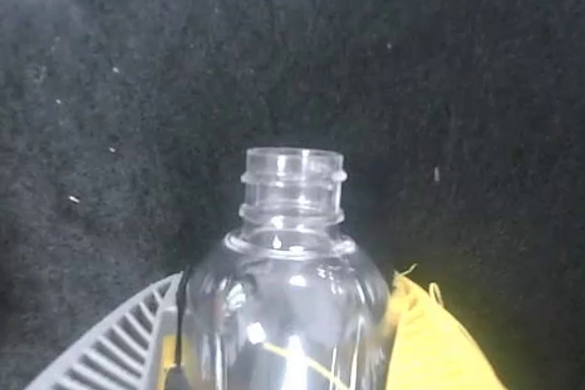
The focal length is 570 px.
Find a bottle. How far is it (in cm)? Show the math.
Pixel: (283, 315)
Opposite edges: (181, 334), (383, 335)
Span in pixels = sqrt((383 - 181)^2 + (335 - 334)^2) = 202 px
Real span ≈ 3.9 cm
Depth = focal length * real span / span in pixels = 570 * 3.9 / 202 = 11.0 cm
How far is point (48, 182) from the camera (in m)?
0.131
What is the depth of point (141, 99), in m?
0.126
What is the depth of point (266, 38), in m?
0.123
